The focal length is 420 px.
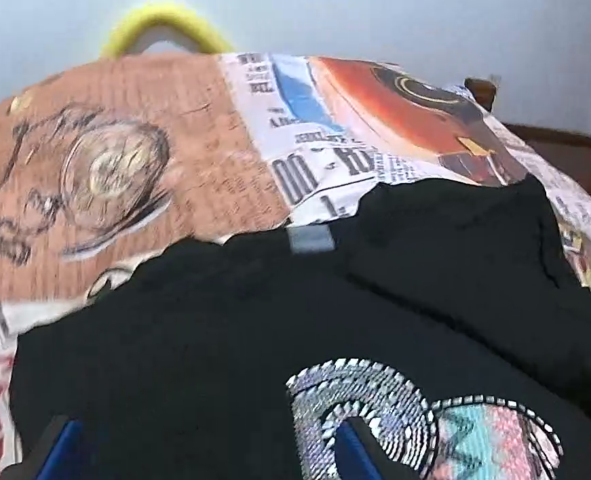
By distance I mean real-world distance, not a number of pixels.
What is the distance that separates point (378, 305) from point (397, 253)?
0.047 meters

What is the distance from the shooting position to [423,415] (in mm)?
175

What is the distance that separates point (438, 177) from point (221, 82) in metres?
0.319

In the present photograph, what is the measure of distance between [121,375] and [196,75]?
0.435m

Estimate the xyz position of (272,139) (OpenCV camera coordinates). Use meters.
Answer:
(-0.021, -0.106, 0.429)

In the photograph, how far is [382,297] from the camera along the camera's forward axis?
0.788ft

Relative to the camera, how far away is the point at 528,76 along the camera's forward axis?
1.525 meters

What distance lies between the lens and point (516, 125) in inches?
66.43

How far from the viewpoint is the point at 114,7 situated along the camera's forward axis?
1005mm

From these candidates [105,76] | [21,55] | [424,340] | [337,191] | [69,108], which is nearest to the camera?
[424,340]

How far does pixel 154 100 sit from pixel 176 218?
0.206 meters

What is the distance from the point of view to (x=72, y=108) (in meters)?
0.438

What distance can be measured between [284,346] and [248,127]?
0.975 feet

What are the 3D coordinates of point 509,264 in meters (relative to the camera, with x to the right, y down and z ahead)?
(0.144, 0.010, 0.253)

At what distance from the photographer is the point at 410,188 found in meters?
0.304

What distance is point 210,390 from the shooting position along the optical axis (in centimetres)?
18.8

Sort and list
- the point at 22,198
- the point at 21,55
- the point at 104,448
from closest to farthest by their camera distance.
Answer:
the point at 104,448
the point at 22,198
the point at 21,55

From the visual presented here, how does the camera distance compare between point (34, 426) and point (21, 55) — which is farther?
point (21, 55)

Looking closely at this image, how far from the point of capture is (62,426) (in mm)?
91

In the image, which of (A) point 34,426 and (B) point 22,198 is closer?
(A) point 34,426

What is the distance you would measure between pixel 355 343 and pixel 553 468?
12.8 centimetres

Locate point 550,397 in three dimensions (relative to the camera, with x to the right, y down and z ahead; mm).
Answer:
(144, 75, 185)

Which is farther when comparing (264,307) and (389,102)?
(389,102)
